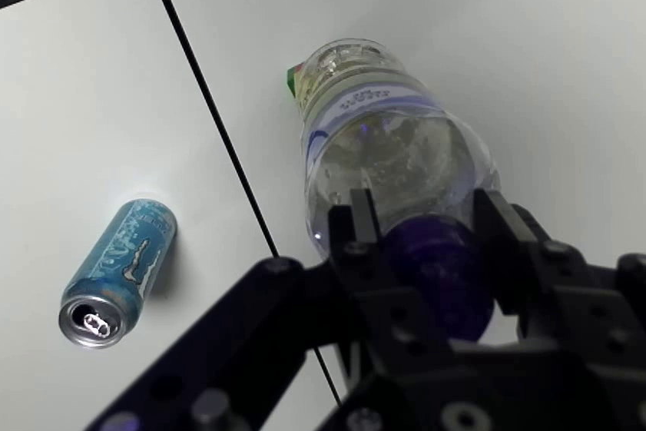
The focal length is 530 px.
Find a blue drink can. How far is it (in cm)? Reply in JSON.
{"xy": [109, 286], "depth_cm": 43.0}
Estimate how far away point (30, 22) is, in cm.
49.6
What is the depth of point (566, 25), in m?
0.52
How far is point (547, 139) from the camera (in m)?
0.57
